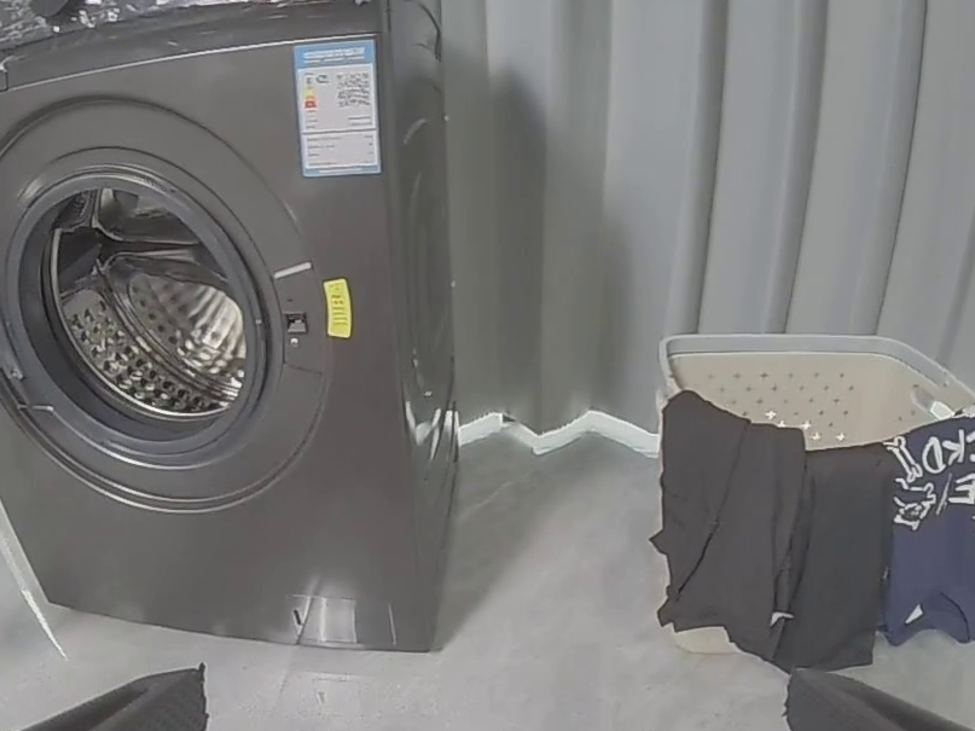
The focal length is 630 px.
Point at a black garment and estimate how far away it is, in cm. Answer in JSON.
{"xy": [726, 475], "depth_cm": 59.4}
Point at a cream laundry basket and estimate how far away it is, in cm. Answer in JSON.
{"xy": [855, 392], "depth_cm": 83.4}
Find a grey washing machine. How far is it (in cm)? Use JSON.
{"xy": [162, 282], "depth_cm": 90.1}
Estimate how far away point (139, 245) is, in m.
0.881
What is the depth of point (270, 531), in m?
0.686
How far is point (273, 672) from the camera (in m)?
0.749
